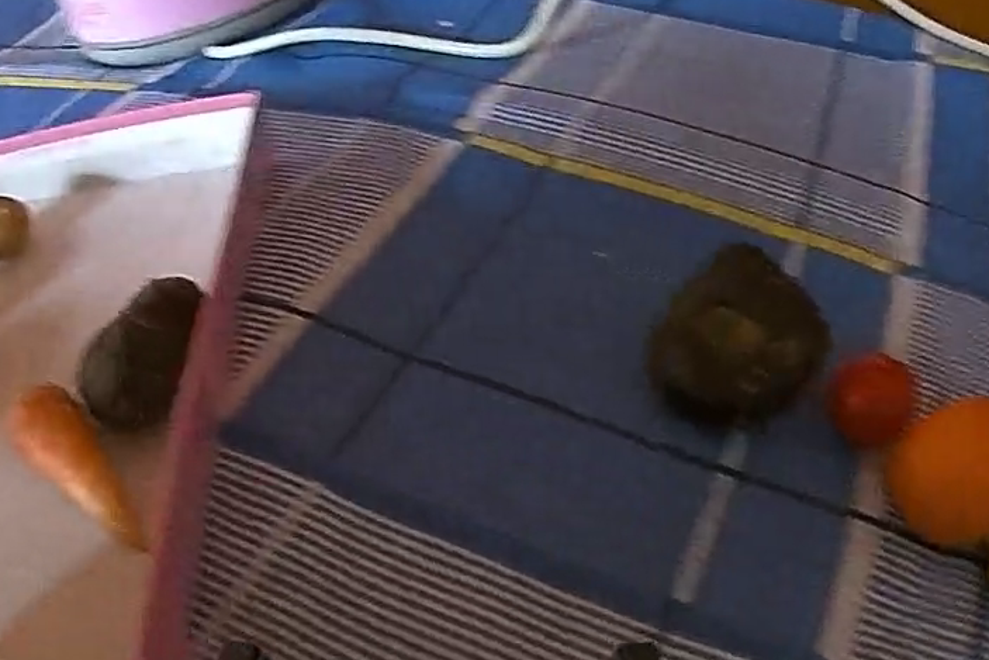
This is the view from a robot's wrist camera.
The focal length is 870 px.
From the camera, how far is the dark lumpy fruit near (131, 367) (m)? 0.211
Could you tell me how long the dark lumpy fruit near (131, 367) is in the real world (m)? 0.042
I'd like the distance from the camera to the small red fruit near (874, 393). Report lengths in m. 0.207
